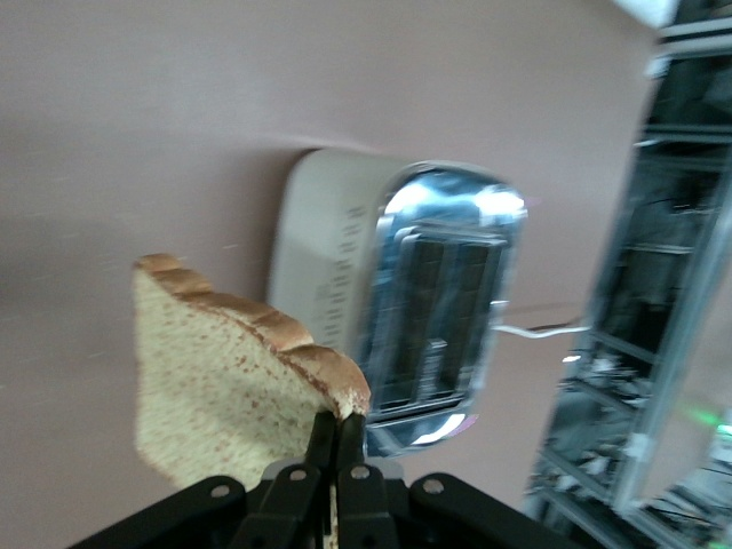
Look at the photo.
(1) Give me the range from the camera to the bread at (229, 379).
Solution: 0.177 m
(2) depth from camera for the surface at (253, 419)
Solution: 0.172 m
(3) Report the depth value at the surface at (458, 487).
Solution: 0.108 m
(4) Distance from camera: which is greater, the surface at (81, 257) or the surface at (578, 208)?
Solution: the surface at (578, 208)
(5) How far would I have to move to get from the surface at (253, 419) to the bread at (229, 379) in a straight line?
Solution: 0.019 m
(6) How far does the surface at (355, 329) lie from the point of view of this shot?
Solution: 0.318 m
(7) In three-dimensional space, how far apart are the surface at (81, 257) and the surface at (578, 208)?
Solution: 0.693 m
